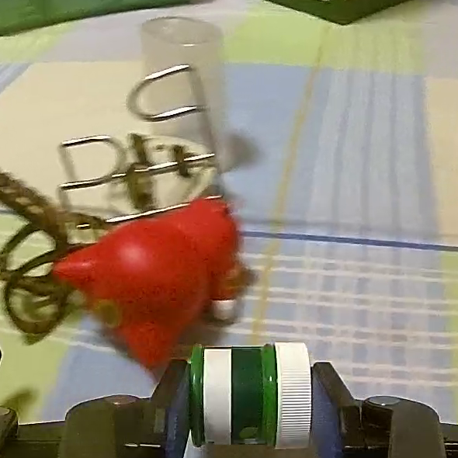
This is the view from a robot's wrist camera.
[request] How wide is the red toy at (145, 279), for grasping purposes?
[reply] 4.3 centimeters.
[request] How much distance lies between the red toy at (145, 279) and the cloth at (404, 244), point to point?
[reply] 12.4 centimeters.
